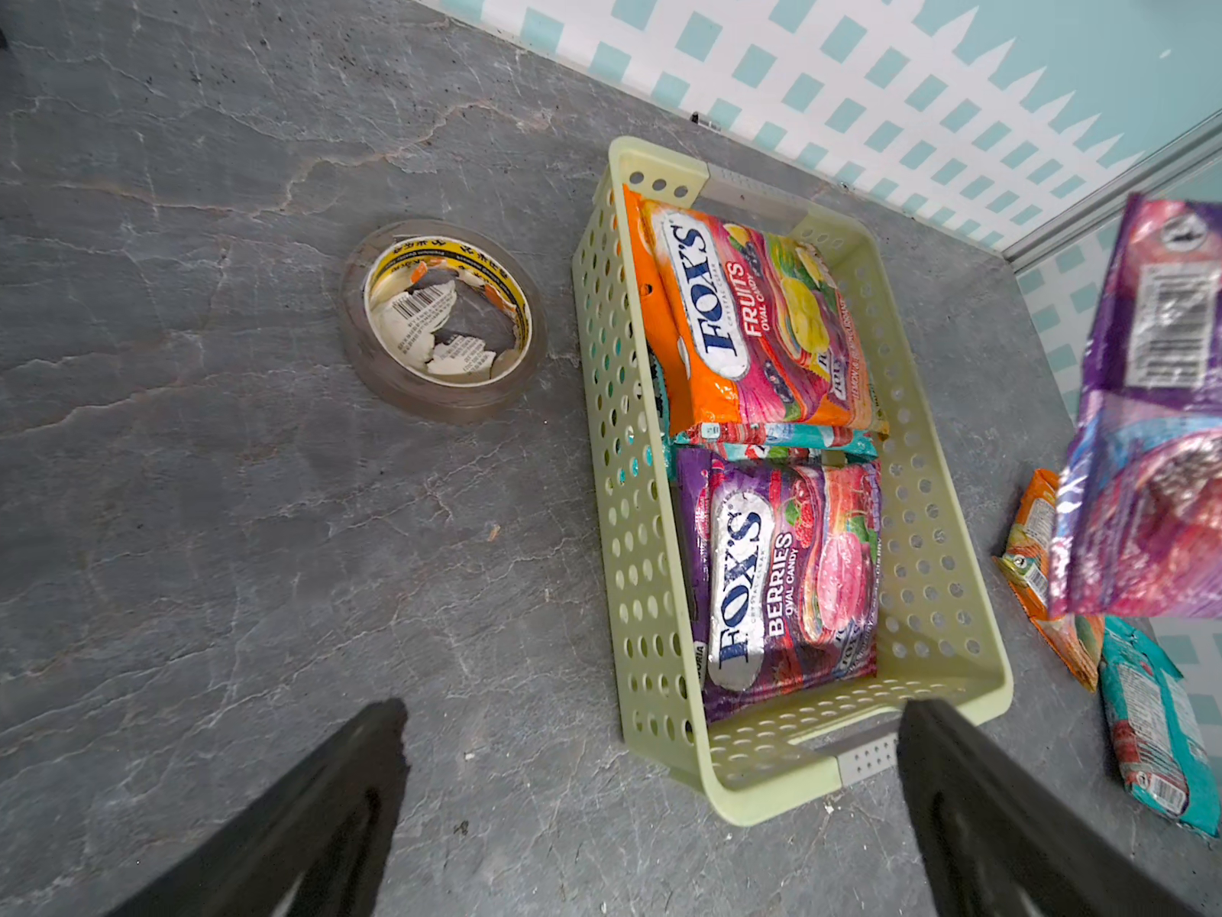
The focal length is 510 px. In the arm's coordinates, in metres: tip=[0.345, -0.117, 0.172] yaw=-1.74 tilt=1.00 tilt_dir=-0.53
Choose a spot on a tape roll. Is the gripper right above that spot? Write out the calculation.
Tape roll: pixel (442, 319)
Where the gripper would land: (471, 716)
Error right in the image ≈ -0.042 m
Error up in the image ≈ 0.167 m
Image right, in the arm's axes = (cos(yaw), sin(yaw)) = (cos(-1.74), sin(-1.74)) = (-0.168, -0.986)
Image up, in the arm's axes = (-sin(yaw), cos(yaw)) = (0.986, -0.168)
Move = error right × image right + error up × image up = -0.042 × (-0.168, -0.986) + 0.167 × (0.986, -0.168) = (0.172, 0.013) m
Target = tip + move = (0.345, -0.117) + (0.172, 0.013) = (0.517, -0.104) m
Length of the move = √(0.172² + 0.013²) = 0.172 m
Lined up (within 0.02 m)? 0.172 ≥ 0.02, so no
